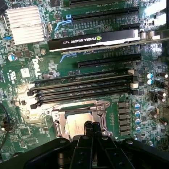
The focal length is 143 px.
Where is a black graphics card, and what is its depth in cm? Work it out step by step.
Pixel: (95, 40)
Opposite edges: (48, 46), (137, 36)
Size in pixels = √((137 - 48)² + (46 - 36)²) = 90 px
Real size ≈ 8.5 cm
Distance from the camera = focal length · real size / size in pixels = 143 · 8.5 / 90 = 13.5 cm
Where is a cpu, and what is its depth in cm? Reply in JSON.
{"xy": [75, 123], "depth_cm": 22.4}
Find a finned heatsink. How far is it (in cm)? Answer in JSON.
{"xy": [25, 24], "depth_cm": 18.4}
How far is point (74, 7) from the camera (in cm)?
18.9
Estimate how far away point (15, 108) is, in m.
0.22
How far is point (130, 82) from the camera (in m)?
0.21
